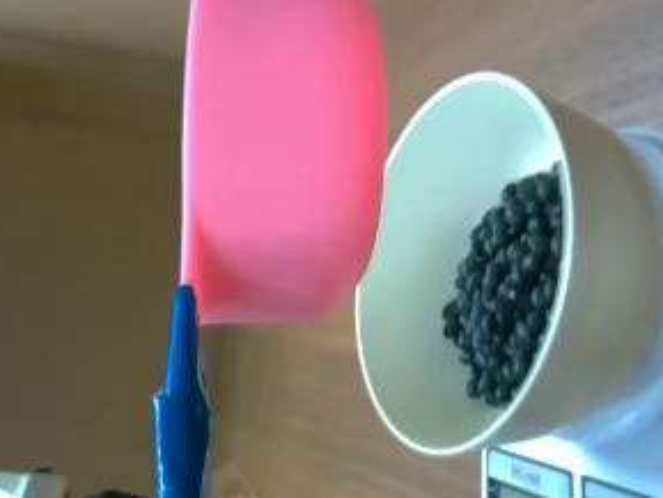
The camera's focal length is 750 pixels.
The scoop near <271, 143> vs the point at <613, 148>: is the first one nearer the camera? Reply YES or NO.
YES.

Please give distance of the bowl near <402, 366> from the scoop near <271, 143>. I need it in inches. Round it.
11

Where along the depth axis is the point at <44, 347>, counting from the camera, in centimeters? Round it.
98

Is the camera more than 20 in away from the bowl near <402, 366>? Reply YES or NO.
NO.

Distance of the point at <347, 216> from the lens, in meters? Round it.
0.13

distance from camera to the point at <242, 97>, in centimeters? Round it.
13

